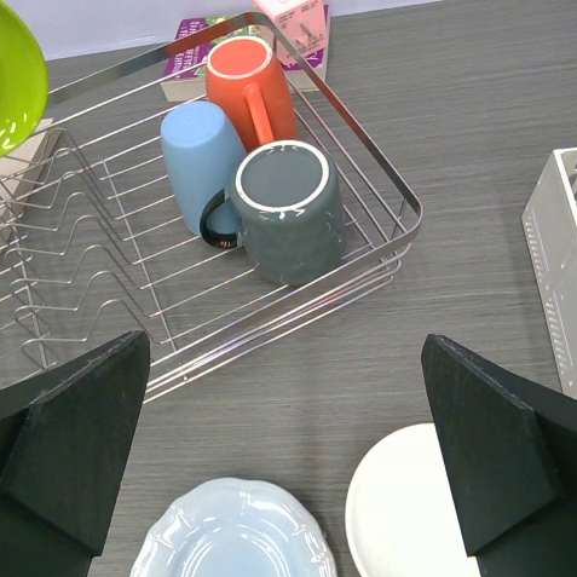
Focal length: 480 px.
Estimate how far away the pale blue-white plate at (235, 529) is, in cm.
35.2
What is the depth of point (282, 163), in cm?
35.8
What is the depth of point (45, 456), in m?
0.088
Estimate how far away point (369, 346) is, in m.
0.401
